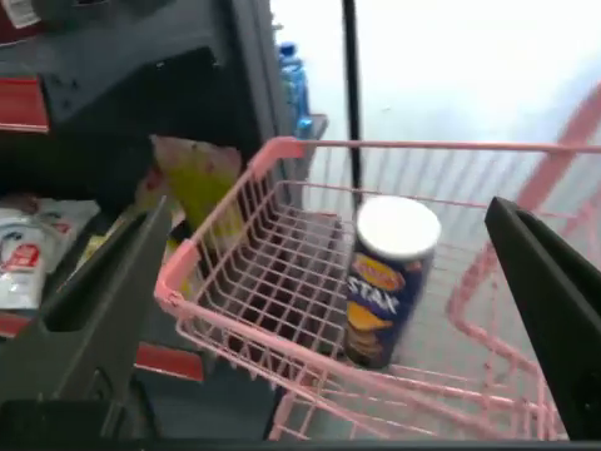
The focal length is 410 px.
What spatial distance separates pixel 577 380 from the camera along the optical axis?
8.2cm

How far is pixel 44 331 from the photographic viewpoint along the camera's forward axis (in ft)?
0.239

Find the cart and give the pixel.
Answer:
(224, 322)

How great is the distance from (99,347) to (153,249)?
0.033 metres

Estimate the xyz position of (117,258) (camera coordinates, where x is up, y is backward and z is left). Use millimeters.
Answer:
(-8, -93, 42)

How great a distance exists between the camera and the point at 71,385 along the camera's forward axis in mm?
65

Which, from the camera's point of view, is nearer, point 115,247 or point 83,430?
point 83,430

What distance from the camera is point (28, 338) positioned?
0.072m

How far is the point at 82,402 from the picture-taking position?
61 mm

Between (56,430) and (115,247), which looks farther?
(115,247)

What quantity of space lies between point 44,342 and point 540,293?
102mm

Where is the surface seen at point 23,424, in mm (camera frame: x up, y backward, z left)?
(-29, -59, 40)

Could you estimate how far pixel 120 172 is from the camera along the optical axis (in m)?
0.683

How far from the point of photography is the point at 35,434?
58 millimetres

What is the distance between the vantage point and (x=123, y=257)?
0.093 meters

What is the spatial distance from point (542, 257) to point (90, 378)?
9.7cm
